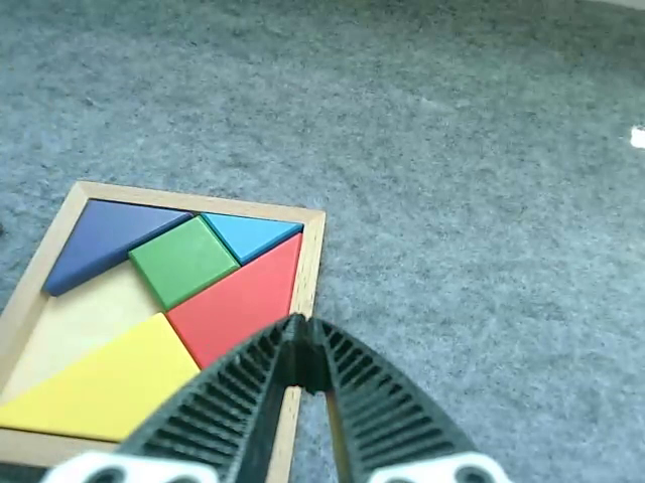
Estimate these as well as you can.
Q1. If a banner gradually covered the image from the top down, which of the green square or the yellow triangle at pixel x=104, y=394 would be hidden first?
A1. the green square

Q2. Facing the lens head-on, would the yellow triangle at pixel x=104, y=394 be off to your left or right?
A2. right

Q3. Because of the yellow triangle at pixel x=104, y=394, which side of the frame is the risky lane, left or right?
A3. left

Q4. Turn this picture through a half turn: is the green square then on the right or left of it?
A4. right

